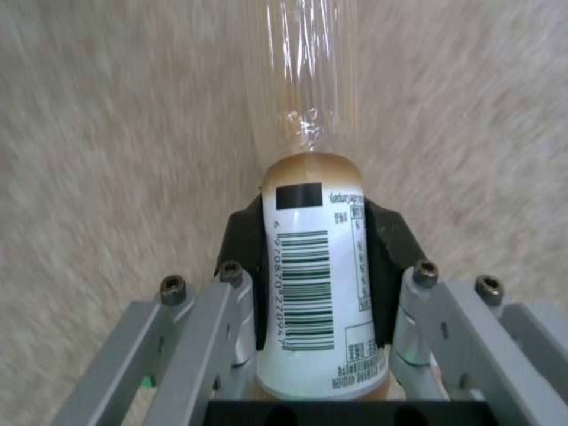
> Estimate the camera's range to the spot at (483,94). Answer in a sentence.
From where the picture was taken, the spot at (483,94) is about 6.0 in away.
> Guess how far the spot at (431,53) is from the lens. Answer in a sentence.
In camera coordinates, the spot at (431,53) has a depth of 6.0 in.
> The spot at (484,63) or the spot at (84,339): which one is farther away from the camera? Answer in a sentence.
Comparing the spot at (84,339) and the spot at (484,63), the more distant object is the spot at (484,63).
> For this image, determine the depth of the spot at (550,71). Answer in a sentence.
From the lens, the spot at (550,71) is about 6.2 in away.
